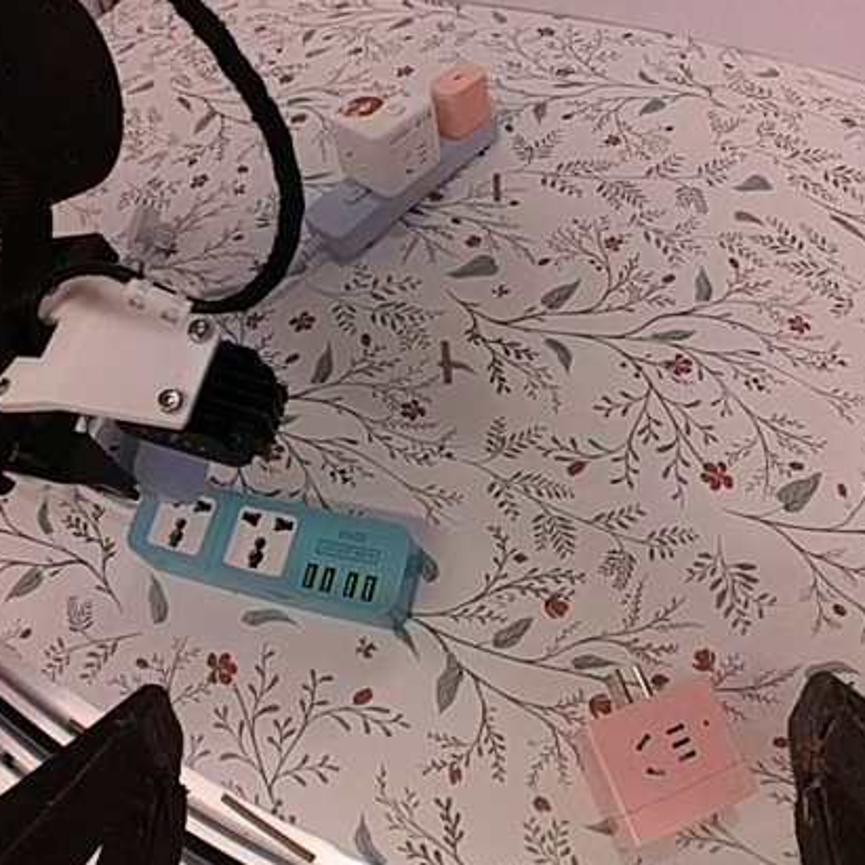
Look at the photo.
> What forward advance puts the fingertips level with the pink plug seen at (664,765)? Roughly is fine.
10 cm in the pointing direction.
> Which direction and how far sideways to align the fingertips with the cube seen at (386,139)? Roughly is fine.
6 cm to the left.
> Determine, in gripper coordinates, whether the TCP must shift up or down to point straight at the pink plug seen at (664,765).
It's down in the gripper's frame.
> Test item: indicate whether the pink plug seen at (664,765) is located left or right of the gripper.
I'd say right.
